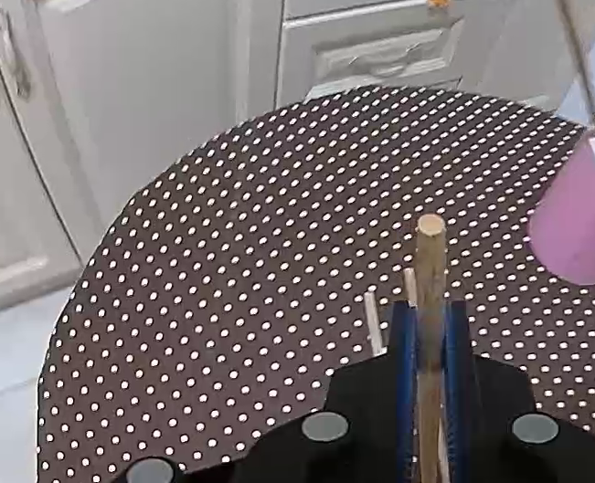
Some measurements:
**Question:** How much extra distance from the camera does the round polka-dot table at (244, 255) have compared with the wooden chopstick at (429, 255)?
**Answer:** It's 246 mm farther away.

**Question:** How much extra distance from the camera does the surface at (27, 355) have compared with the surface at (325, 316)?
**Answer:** It's 660 mm farther away.

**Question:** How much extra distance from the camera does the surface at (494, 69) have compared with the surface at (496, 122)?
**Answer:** It's 632 mm farther away.

